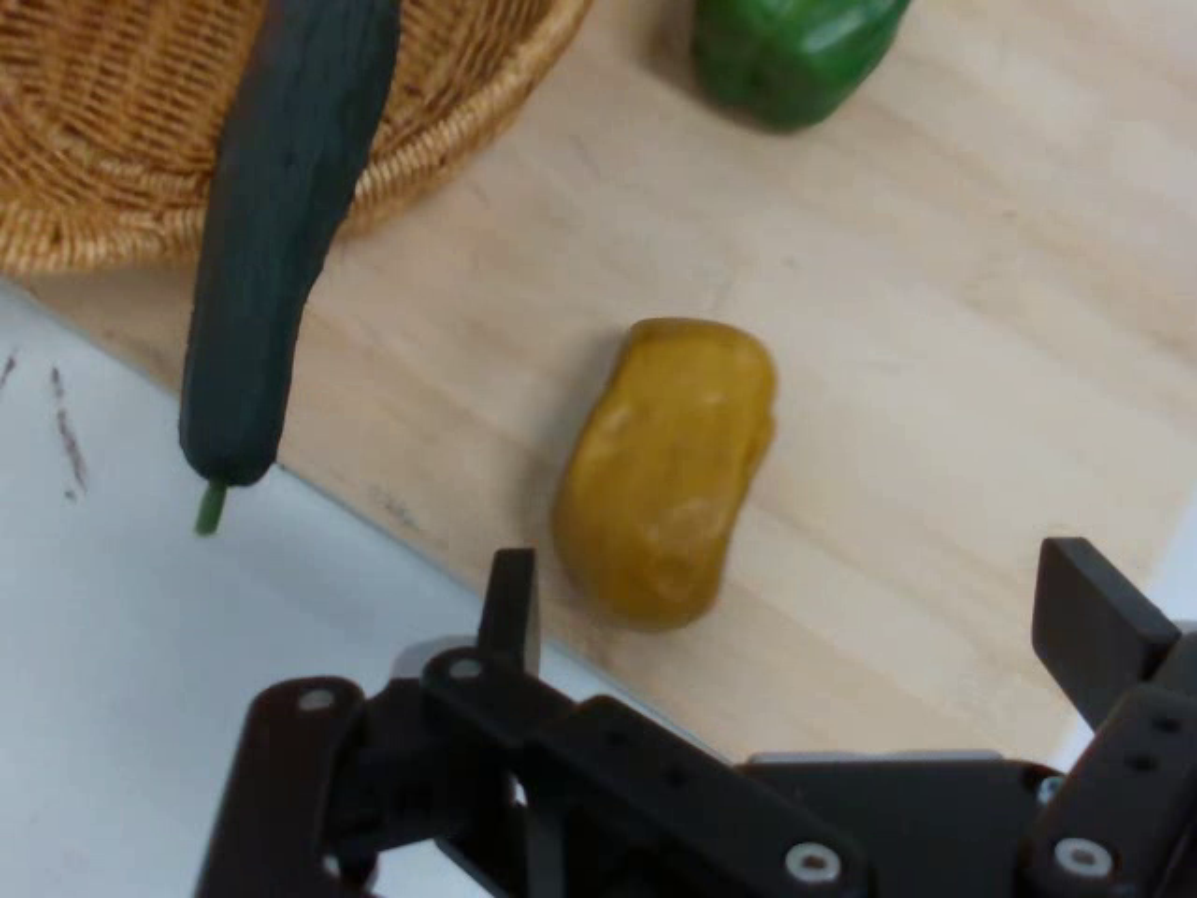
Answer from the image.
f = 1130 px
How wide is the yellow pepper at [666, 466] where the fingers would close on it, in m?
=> 0.049 m.
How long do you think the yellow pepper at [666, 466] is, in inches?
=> 3.5 in.
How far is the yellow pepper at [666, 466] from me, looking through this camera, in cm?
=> 30.8 cm.
